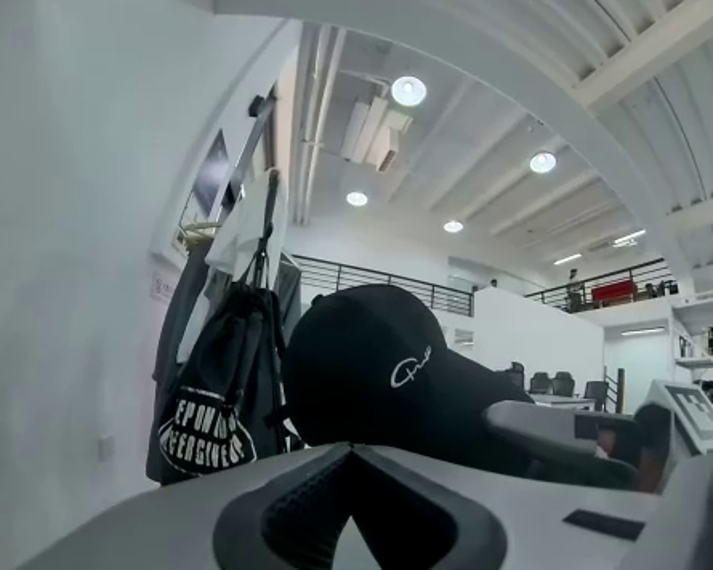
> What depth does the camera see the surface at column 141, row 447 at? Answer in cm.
approx. 73 cm
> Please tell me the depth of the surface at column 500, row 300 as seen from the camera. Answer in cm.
approx. 662 cm
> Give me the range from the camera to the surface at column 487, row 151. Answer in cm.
approx. 522 cm
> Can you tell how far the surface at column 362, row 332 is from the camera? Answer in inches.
approx. 7 in
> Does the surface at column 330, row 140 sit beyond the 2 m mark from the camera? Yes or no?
yes
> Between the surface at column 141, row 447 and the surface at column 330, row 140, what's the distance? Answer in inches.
approx. 218 in
